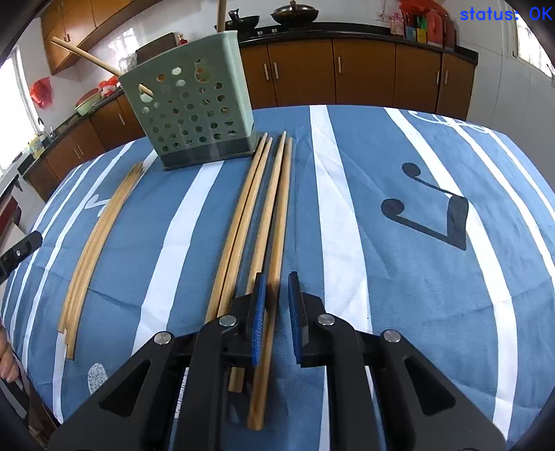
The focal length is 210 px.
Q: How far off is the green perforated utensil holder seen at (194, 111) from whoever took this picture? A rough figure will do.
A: ~189 millimeters
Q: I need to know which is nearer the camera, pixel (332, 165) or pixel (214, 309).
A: pixel (214, 309)
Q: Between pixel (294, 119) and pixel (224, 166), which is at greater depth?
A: pixel (294, 119)
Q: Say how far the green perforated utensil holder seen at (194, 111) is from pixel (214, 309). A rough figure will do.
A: ~190 millimeters
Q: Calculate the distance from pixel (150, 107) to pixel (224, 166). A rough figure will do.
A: ~114 millimeters
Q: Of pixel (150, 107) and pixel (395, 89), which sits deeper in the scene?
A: pixel (395, 89)
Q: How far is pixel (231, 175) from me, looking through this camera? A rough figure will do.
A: ~215 millimeters
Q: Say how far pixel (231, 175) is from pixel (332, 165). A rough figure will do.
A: ~104 millimeters
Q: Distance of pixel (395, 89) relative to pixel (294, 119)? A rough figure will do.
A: ~1292 millimeters
